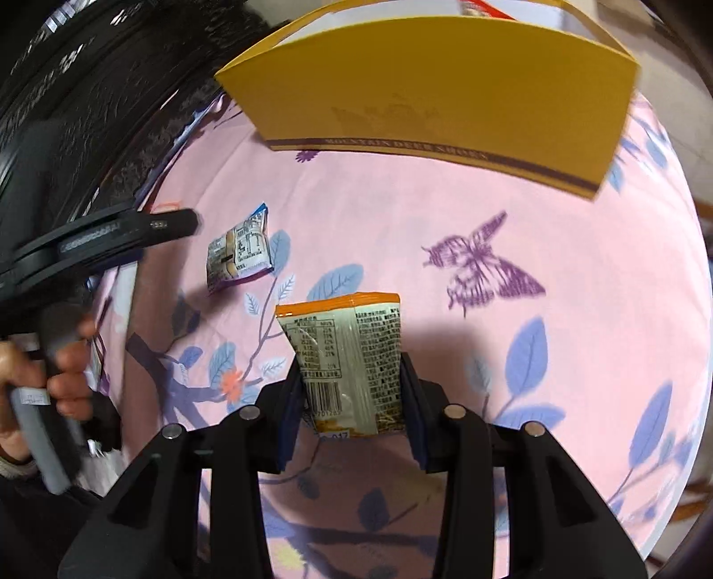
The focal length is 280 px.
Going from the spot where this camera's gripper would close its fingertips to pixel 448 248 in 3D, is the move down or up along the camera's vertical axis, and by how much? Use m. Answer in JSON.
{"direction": "up", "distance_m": 0.064}

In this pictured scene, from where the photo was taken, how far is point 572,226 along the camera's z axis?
14.0 cm

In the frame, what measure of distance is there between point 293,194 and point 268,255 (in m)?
0.068

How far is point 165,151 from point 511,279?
486 mm

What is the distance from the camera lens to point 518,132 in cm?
13.0

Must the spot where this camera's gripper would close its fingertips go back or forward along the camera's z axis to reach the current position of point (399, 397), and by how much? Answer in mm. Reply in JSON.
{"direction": "back", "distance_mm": 26}

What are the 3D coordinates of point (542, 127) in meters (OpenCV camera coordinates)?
(0.115, -0.100, 0.115)

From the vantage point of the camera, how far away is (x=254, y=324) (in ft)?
0.637

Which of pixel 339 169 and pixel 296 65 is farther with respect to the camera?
pixel 339 169

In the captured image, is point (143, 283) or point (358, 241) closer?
point (358, 241)

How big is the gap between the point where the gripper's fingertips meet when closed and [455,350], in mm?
57

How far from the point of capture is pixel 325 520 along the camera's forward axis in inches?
4.87

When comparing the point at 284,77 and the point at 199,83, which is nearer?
the point at 284,77

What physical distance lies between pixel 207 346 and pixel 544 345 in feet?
0.796

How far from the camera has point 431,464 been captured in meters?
0.062

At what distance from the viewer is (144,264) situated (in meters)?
0.275

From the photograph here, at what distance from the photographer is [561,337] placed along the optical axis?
12.2 cm

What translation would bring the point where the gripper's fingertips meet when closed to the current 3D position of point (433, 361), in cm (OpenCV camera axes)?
(4.3, 0.3, 1.5)

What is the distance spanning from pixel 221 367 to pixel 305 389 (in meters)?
0.122

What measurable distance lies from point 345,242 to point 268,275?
6.6 centimetres

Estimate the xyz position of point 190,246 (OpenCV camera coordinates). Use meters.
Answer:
(-0.185, -0.051, 0.267)

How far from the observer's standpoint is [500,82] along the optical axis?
0.103 meters

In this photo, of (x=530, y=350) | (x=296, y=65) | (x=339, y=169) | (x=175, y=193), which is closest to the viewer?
(x=530, y=350)

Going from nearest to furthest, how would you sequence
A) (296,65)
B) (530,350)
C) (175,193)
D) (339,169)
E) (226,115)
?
(530,350)
(296,65)
(339,169)
(175,193)
(226,115)

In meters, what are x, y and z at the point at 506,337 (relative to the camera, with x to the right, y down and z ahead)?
(0.085, 0.026, 0.135)

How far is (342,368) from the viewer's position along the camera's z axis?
0.103 metres
